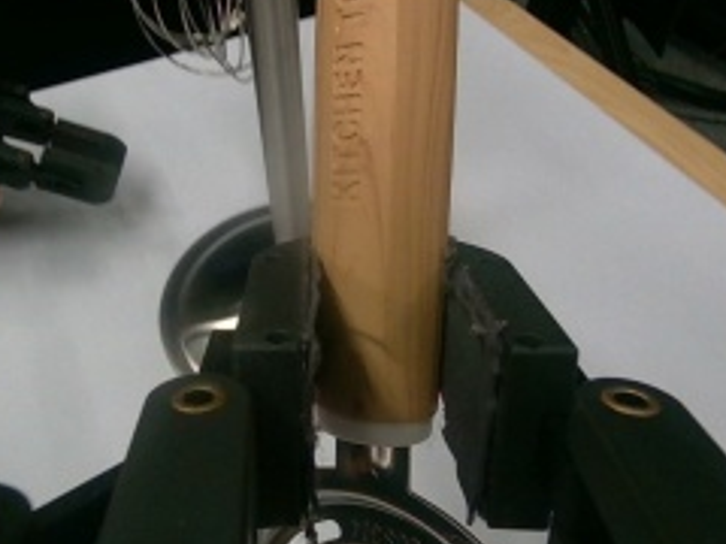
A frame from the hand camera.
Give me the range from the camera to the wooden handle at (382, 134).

Depth: 0.09 m.

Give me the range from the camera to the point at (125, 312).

Depth: 0.34 m.

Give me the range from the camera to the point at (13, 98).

Depth: 0.34 m.

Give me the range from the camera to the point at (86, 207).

Depth: 0.39 m.

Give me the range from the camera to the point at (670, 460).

Depth: 0.06 m.

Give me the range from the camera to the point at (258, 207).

Depth: 0.39 m.

